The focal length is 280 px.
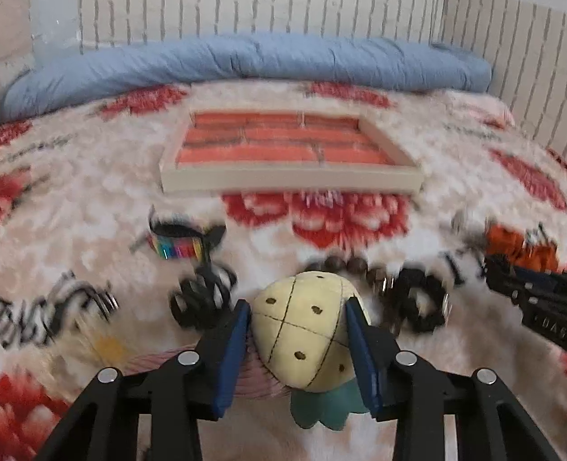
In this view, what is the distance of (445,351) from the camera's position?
0.17 metres

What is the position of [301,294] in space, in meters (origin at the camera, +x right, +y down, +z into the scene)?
(0.007, 0.026, 0.111)

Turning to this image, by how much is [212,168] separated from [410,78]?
0.90 metres

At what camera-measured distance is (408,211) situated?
321 mm

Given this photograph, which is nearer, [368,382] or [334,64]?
[368,382]

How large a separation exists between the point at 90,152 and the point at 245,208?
326 mm

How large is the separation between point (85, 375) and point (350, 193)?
1.091ft

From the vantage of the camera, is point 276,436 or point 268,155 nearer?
point 276,436

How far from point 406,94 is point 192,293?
3.410ft

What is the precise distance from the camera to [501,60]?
0.78 meters

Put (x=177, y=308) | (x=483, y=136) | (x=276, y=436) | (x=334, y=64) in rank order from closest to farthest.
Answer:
(x=276, y=436) < (x=177, y=308) < (x=483, y=136) < (x=334, y=64)

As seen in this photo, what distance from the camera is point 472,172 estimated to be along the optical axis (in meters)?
0.42

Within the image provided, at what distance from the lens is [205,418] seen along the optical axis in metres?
0.06

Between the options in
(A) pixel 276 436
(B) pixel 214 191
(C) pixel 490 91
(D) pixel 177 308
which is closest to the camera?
(A) pixel 276 436

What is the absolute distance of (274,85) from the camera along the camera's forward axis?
0.74 meters

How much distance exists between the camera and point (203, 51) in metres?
0.70

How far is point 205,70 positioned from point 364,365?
2.880 feet

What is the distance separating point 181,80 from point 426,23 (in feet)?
4.30

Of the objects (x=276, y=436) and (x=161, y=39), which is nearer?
(x=276, y=436)

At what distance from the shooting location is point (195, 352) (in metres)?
0.08

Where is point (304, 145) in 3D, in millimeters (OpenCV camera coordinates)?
(31, -134, 420)

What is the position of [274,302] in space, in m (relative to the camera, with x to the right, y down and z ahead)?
(-0.004, 0.030, 0.112)

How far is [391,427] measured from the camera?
12.8 cm
